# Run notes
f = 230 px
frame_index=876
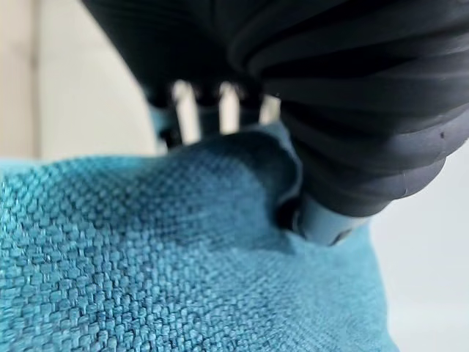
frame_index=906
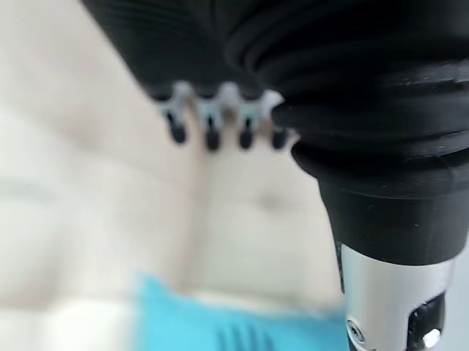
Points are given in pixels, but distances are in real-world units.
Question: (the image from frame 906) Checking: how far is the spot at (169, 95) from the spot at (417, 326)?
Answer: Around 25 cm.

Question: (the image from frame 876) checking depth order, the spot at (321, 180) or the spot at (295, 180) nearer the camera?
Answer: The spot at (321, 180).

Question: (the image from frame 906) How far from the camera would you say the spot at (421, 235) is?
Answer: Around 8 cm.

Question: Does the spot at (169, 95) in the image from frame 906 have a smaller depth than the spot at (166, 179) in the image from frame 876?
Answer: No.

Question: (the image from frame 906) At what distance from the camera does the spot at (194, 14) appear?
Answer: Around 8 cm.

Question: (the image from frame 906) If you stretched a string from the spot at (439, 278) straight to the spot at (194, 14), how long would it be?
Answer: Around 14 cm.

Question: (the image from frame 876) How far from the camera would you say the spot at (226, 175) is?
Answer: Around 9 cm.

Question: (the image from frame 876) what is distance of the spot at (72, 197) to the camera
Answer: Around 7 cm.

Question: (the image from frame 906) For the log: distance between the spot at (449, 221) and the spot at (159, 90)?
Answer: Around 17 cm.

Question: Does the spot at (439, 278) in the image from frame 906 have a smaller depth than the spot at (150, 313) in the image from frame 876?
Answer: No.

